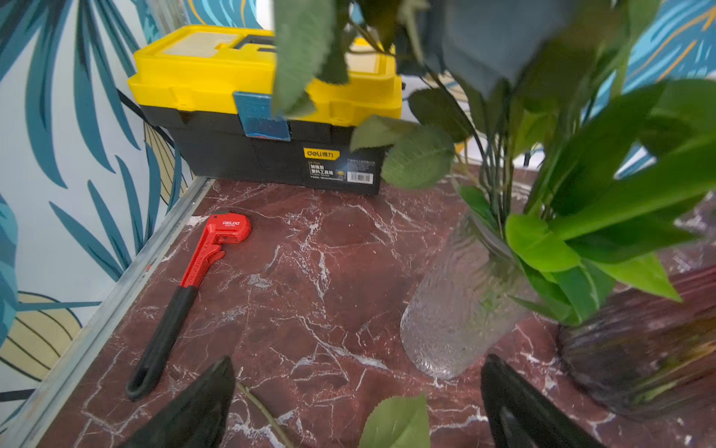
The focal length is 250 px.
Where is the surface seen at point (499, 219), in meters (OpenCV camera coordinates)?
(0.074, -0.002, 0.130)

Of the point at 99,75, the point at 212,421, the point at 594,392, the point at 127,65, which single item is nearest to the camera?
the point at 212,421

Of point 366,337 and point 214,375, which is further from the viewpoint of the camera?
point 366,337

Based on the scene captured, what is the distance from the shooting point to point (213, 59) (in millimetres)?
315

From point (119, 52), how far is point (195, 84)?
138mm

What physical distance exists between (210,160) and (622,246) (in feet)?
1.570

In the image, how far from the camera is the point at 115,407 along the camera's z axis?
0.800 ft

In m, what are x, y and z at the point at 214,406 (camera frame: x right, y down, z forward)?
(-0.046, 0.056, 0.082)

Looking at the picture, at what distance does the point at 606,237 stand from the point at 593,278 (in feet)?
0.063

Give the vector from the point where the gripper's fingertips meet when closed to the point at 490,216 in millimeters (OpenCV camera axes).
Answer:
(70, -54, 36)

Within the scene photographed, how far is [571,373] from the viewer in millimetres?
270

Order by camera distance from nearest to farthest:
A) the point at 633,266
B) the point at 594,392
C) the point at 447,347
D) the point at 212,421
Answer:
the point at 212,421 → the point at 633,266 → the point at 447,347 → the point at 594,392

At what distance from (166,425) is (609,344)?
0.342 meters

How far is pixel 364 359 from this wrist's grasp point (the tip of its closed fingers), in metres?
0.206

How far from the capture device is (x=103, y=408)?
243 mm

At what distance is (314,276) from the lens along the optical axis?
1.112 ft

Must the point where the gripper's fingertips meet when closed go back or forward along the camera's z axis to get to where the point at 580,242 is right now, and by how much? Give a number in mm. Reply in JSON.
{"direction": "forward", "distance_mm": 27}

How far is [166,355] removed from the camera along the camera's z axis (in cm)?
26.8

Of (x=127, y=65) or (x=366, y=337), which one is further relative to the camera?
(x=127, y=65)

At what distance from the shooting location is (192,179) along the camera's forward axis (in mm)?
510

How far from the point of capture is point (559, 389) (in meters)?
0.268

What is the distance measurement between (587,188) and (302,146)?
1.082 feet

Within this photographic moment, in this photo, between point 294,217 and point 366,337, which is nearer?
point 366,337

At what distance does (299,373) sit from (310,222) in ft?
0.649

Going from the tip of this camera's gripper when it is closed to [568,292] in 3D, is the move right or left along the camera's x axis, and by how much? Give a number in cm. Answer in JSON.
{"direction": "right", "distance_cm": 8.8}

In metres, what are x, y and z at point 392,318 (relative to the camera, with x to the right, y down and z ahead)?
(0.043, 0.110, 0.309)

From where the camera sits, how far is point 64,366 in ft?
0.959
